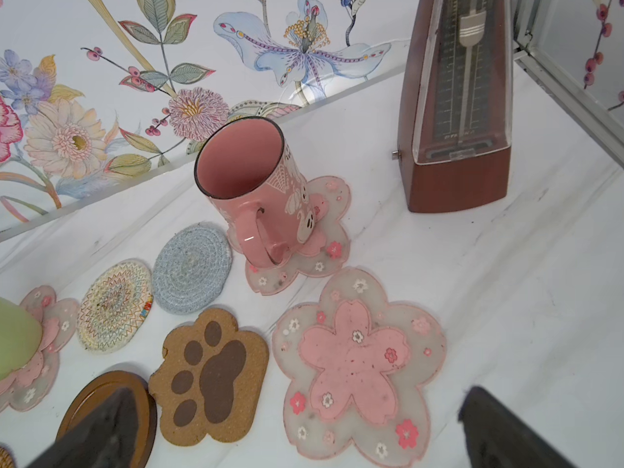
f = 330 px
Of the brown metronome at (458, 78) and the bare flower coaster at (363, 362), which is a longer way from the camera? From the camera's viewpoint, the farther of the brown metronome at (458, 78) and the bare flower coaster at (363, 362) is the bare flower coaster.
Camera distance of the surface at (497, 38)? The picture puts the surface at (497, 38) at a depth of 224 millimeters.
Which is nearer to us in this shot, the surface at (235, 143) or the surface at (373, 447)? The surface at (235, 143) and the surface at (373, 447) differ in depth, and the closer of them is the surface at (373, 447).
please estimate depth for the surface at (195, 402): The depth at the surface at (195, 402) is 312 millimeters.
